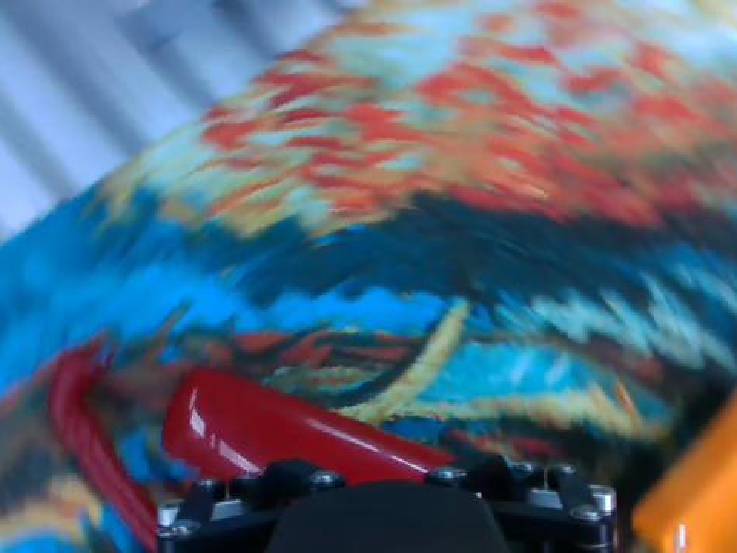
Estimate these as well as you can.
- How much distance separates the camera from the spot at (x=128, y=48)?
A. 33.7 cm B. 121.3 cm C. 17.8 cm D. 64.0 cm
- A
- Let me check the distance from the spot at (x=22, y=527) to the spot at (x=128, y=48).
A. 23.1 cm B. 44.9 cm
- A
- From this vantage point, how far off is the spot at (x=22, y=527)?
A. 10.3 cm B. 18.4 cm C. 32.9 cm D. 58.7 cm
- C
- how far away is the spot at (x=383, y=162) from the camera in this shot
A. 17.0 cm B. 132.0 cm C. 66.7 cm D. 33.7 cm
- D
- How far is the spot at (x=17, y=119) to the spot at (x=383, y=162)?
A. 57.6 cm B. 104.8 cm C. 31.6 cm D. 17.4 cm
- D
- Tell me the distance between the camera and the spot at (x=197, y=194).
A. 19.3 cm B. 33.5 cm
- B
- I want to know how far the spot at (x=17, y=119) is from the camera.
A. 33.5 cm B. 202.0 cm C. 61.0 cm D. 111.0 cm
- A
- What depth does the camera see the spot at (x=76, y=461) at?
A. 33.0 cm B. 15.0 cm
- A
